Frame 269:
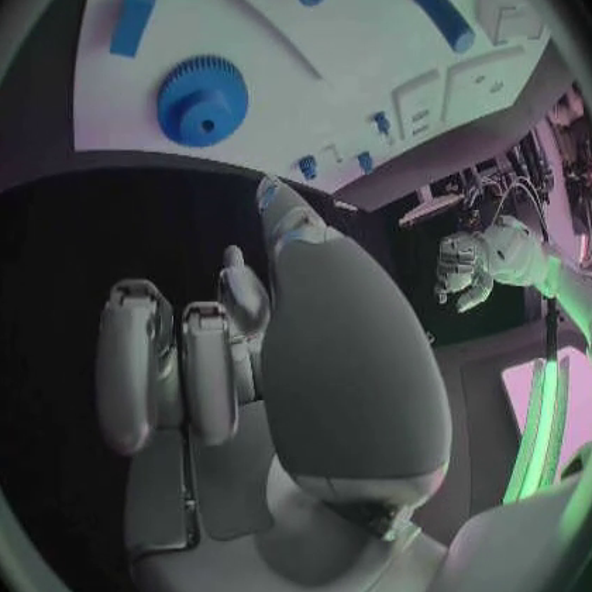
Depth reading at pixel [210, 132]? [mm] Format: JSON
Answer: {"value_mm": 99}
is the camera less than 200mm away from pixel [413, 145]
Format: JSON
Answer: {"value": false}
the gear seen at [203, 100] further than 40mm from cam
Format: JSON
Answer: {"value": true}
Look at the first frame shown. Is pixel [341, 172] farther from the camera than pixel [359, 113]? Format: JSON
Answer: {"value": true}
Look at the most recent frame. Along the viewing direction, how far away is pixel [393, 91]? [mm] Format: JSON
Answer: {"value_mm": 127}
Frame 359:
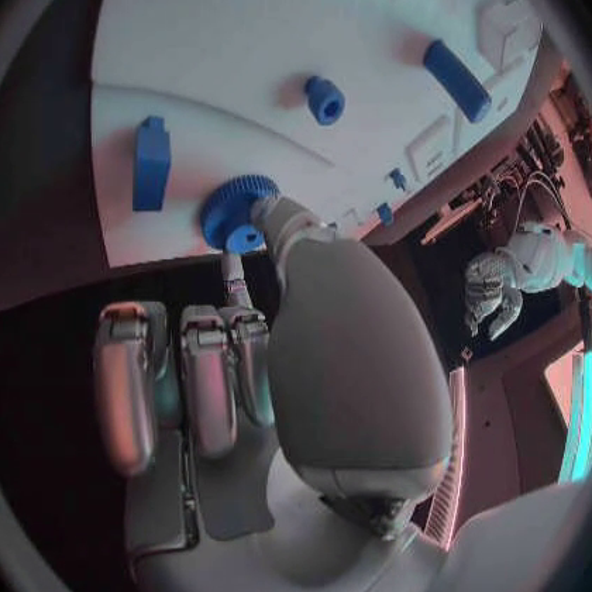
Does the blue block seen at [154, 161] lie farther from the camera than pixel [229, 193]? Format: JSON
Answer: {"value": false}
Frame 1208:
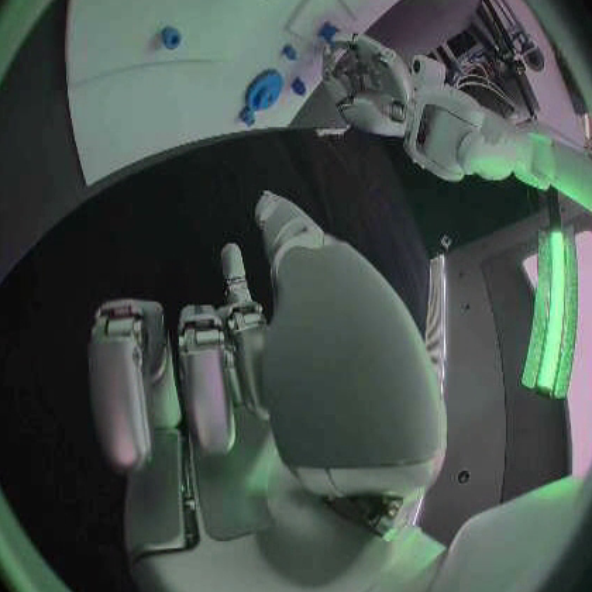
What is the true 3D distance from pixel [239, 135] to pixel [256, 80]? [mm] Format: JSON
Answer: {"value_mm": 105}
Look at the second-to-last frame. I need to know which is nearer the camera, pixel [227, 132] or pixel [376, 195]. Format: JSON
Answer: {"value": "pixel [227, 132]"}
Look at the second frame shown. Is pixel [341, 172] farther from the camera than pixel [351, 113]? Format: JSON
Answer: {"value": true}
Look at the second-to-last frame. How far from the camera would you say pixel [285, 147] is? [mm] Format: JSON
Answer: {"value_mm": 96}
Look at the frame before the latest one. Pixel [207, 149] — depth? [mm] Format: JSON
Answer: {"value_mm": 75}
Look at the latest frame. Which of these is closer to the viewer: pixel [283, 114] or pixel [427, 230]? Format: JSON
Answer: {"value": "pixel [283, 114]"}
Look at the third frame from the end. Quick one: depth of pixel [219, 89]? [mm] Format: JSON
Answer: {"value_mm": 78}
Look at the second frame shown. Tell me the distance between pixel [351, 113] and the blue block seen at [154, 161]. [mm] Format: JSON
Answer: {"value_mm": 97}
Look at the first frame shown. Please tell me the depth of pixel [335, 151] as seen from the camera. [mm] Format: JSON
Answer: {"value_mm": 216}
